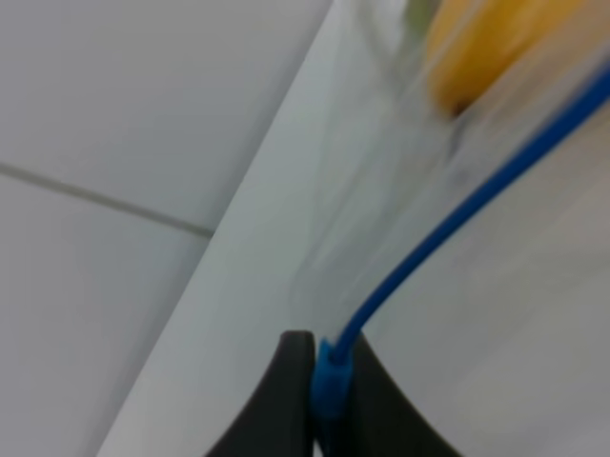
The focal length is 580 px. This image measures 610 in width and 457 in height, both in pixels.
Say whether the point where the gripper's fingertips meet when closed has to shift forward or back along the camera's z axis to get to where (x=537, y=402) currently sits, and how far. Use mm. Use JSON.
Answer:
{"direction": "forward", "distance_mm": 48}

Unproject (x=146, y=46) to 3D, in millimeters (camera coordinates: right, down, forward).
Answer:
(-89, -101, 315)

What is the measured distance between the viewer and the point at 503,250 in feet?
0.640

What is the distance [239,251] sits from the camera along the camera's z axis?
346mm

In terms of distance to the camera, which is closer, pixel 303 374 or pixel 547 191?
pixel 303 374

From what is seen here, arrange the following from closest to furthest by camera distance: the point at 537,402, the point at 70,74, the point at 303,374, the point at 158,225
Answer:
the point at 303,374
the point at 537,402
the point at 70,74
the point at 158,225

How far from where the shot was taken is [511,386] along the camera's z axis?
7.05 inches

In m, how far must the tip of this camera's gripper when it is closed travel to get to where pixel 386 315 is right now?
0.110

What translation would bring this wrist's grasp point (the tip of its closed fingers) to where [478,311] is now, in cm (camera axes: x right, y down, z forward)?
(5.3, -0.3, 7.2)

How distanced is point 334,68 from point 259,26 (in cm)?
5.4

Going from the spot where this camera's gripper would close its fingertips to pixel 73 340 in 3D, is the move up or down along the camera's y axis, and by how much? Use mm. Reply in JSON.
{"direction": "down", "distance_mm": 44}

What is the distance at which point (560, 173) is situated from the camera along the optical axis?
7.35 inches

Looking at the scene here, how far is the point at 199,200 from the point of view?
0.378m

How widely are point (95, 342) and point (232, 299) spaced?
130 mm

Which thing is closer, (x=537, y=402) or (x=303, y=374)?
(x=303, y=374)

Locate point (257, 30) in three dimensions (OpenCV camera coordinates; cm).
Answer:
(-3.0, -11.7, 33.6)

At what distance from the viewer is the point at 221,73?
0.341 metres

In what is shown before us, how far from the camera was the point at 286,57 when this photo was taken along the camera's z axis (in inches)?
13.89

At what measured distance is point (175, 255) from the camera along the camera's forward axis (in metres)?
0.395

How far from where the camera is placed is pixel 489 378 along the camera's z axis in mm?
186

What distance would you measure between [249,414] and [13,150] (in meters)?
0.278

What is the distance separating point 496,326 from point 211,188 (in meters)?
0.233

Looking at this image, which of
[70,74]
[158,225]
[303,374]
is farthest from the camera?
[158,225]

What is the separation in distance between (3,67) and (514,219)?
25.6cm

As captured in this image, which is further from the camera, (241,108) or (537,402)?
(241,108)

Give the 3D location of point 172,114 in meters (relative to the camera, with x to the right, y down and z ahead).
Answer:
(-0.081, -0.069, 0.342)

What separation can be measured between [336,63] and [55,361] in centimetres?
27.6
